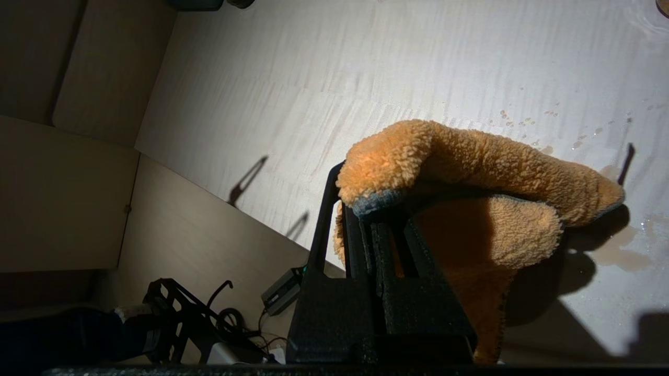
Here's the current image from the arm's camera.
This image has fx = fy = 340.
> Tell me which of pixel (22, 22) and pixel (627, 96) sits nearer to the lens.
Pixel (627, 96) is nearer.
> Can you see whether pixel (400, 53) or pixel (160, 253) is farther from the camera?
The more distant is pixel (160, 253).
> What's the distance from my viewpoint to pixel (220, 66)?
About 60.6 cm.
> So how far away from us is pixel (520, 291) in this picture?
29.1 cm or so.
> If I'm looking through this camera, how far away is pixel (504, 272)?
The depth is 17.2 cm.
